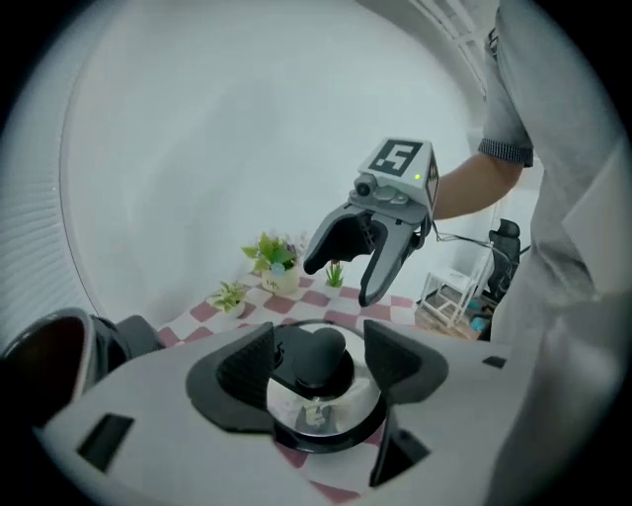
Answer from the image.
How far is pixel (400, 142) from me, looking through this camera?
~138 millimetres
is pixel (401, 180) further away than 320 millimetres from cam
no
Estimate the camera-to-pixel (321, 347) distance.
~184 millimetres
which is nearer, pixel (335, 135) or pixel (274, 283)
pixel (274, 283)
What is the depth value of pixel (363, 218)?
~186 millimetres
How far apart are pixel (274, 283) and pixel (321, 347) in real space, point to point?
~289 millimetres
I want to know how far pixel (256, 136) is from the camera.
~450 millimetres
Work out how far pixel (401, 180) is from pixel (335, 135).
~605 millimetres
